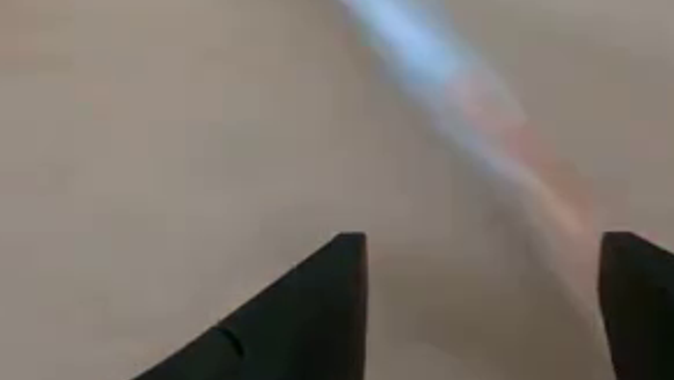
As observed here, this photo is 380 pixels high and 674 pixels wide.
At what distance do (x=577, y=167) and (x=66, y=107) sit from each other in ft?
0.295

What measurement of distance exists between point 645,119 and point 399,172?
0.042 m

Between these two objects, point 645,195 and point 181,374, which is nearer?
point 181,374

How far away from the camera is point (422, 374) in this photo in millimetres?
118

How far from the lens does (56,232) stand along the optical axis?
132 millimetres

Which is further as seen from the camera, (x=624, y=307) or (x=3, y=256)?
(x=3, y=256)

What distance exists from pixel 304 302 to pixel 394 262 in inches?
1.67

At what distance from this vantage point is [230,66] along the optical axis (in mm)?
134

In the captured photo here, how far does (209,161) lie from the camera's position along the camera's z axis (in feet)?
0.428

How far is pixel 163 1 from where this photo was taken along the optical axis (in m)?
0.138

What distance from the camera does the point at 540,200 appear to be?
120 mm

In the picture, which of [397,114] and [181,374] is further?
[397,114]

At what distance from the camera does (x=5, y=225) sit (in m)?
0.133

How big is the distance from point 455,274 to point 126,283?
54 mm

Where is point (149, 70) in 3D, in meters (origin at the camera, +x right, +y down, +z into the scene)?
(-0.033, -0.022, 0.136)

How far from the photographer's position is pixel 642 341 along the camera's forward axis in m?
0.086

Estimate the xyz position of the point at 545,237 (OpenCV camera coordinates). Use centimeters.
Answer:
(3.4, 0.8, 11.9)

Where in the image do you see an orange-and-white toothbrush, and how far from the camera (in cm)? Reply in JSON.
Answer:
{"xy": [397, 26], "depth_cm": 13.0}
